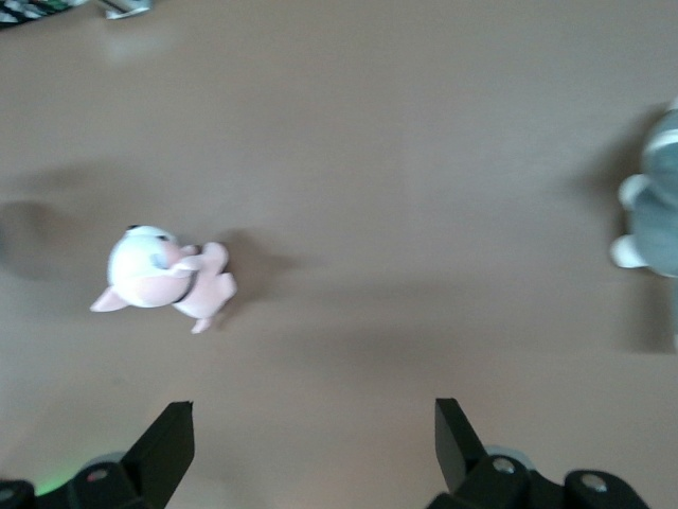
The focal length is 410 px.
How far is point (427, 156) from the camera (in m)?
0.555
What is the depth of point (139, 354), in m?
0.753
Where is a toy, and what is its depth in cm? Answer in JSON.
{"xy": [154, 273], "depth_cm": 52.5}
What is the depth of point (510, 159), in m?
0.523
